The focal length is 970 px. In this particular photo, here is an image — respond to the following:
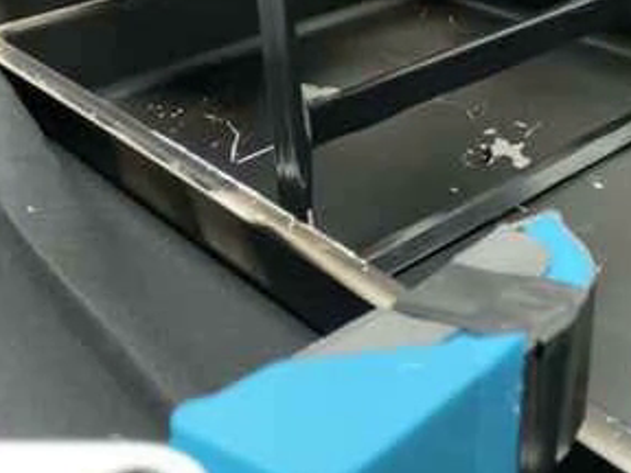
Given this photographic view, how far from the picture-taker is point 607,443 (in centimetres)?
20.4

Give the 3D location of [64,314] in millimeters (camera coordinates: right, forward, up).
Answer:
(-74, 311, -23)

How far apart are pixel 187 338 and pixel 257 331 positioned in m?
0.02

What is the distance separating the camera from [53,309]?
316 mm

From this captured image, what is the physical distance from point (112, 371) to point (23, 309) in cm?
4.9

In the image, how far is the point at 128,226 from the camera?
35.8 centimetres

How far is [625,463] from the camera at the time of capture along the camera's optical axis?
0.20 meters

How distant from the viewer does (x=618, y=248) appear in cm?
32.7

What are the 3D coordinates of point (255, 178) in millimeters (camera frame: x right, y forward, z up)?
(-23, 384, 23)

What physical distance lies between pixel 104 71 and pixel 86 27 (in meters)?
0.02

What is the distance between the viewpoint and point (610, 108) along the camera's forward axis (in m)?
0.41

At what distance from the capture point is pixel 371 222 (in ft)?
1.17

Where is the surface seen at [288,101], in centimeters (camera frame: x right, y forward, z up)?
(-0.8, 27.6, 3.8)

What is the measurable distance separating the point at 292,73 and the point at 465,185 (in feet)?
0.40

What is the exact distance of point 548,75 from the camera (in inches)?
17.55

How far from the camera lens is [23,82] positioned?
1.300ft
